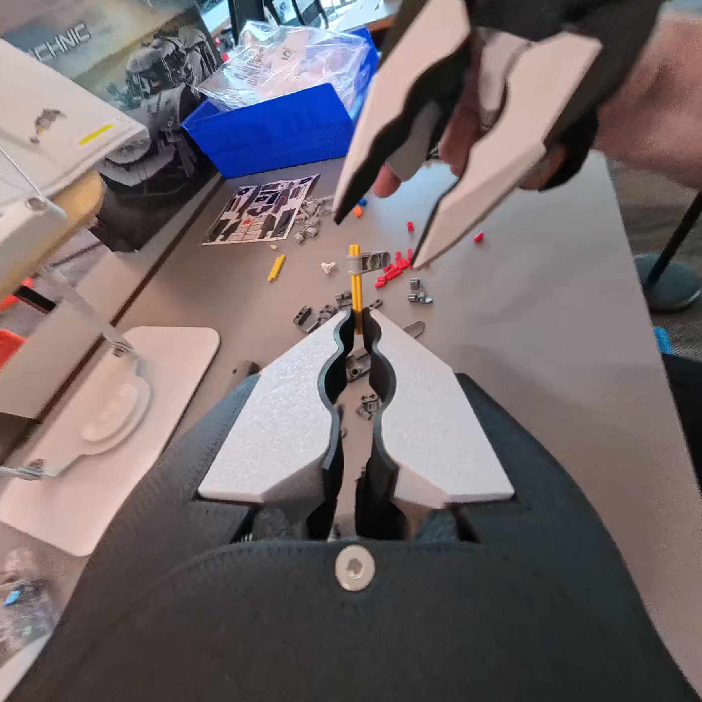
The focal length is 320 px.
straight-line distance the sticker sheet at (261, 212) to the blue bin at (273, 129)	132 mm
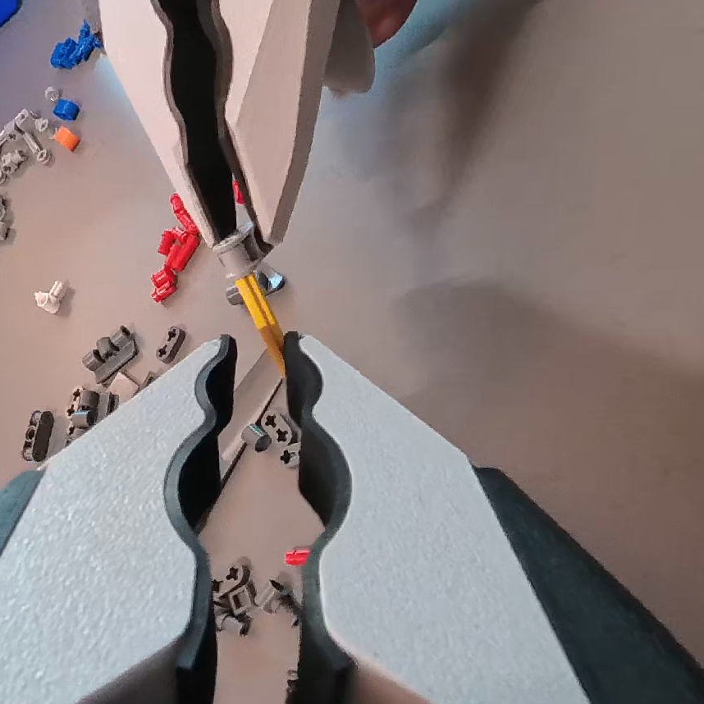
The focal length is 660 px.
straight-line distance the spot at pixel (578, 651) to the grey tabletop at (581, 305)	143 mm
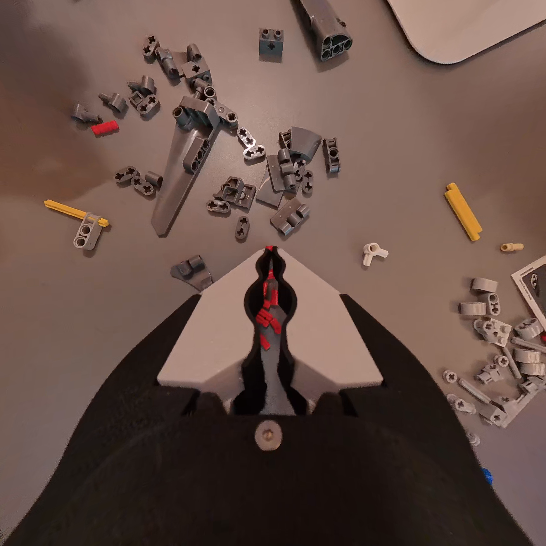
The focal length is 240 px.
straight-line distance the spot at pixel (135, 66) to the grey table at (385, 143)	178 mm
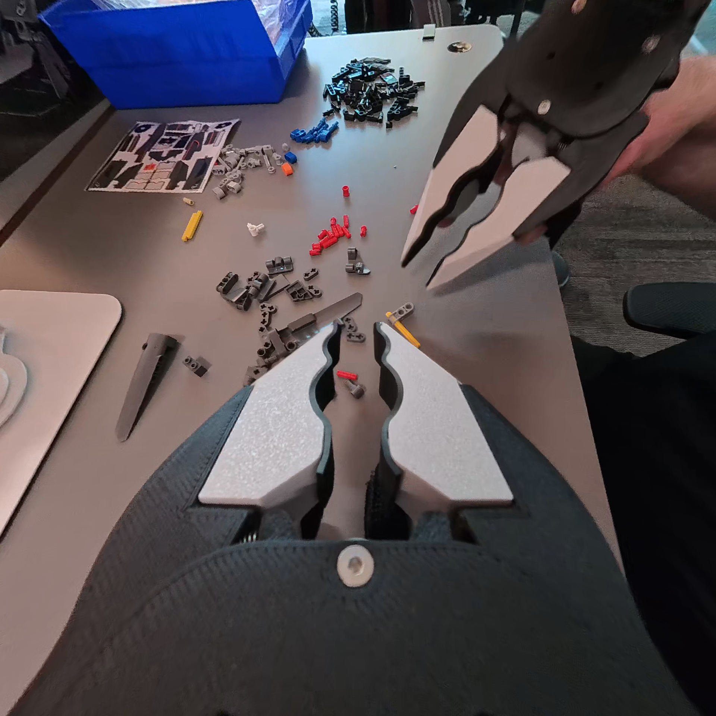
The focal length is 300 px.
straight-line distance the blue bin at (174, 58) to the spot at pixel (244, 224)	280 mm
